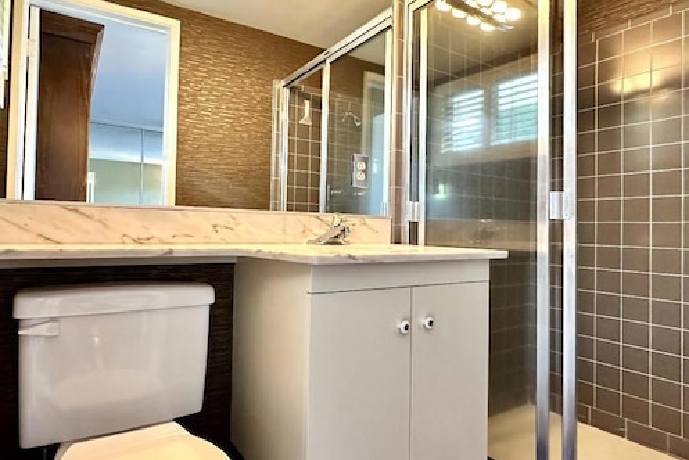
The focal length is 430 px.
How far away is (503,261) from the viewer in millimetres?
1506

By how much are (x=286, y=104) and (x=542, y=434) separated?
1.36m

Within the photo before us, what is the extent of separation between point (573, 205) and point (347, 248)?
2.21ft

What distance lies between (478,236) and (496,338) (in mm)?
377

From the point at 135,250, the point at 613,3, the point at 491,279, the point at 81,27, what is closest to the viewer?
the point at 135,250

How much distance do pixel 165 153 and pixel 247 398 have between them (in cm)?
79

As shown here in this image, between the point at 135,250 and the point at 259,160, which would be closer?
the point at 135,250

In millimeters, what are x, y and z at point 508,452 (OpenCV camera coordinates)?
(533, 726, 1433)

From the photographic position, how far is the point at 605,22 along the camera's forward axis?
7.03 ft

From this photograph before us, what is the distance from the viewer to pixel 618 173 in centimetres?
208

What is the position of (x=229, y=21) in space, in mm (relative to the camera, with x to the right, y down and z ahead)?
(-400, -724, 1441)

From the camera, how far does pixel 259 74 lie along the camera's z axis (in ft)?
4.85

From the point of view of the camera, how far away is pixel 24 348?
922mm

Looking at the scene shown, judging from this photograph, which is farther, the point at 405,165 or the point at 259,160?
the point at 405,165

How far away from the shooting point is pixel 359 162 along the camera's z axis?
1.80m

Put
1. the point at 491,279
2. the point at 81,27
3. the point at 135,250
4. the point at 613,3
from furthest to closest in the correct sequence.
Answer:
the point at 613,3 → the point at 491,279 → the point at 81,27 → the point at 135,250

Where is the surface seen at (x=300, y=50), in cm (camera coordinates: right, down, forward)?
(-17, -68, 158)

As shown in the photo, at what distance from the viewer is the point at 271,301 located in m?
1.16

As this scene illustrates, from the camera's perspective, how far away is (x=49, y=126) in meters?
1.14

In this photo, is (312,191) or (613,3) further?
(613,3)

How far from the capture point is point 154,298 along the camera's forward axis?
1.05m

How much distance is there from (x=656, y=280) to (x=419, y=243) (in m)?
1.11

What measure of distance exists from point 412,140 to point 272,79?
649 mm
